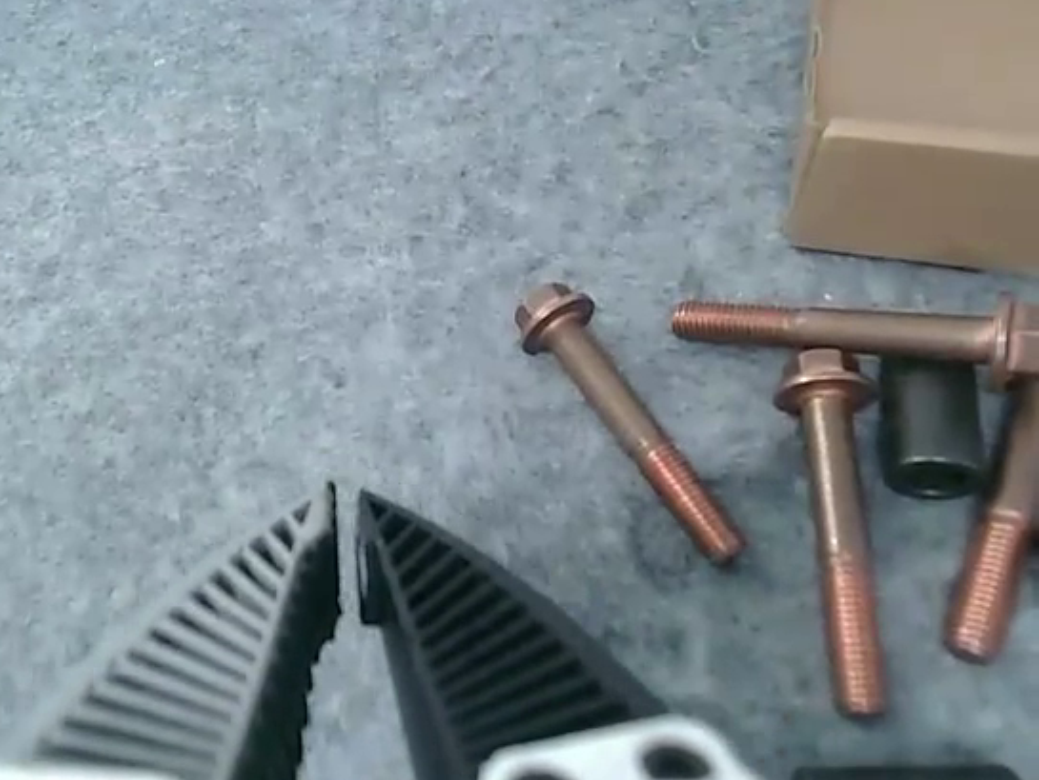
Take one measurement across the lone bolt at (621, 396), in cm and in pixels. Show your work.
Physical span ~ 6.4 cm
Edges: (530, 293), (729, 518)
Apparent span = sqrt((729 - 530)**2 + (518 - 293)**2) = 300 px
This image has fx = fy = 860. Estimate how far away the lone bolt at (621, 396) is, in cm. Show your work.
Distance from the camera = focal length * physical span / apparent span = 860 * 6.4 / 300 = 18.3 cm
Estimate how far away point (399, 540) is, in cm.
11.7
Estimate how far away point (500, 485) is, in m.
0.189
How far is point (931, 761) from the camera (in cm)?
15.7
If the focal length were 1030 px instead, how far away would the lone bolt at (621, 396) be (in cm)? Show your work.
Distance from the camera = focal length * physical span / apparent span = 1030 * 6.4 / 300 = 22.0 cm
